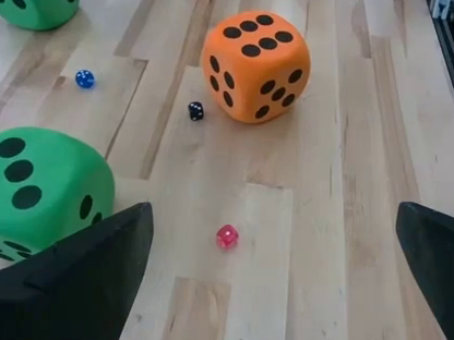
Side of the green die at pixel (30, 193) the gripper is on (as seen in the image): right
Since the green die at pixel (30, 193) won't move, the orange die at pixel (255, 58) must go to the left in the image to meet it.
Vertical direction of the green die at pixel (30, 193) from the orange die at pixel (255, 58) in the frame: down
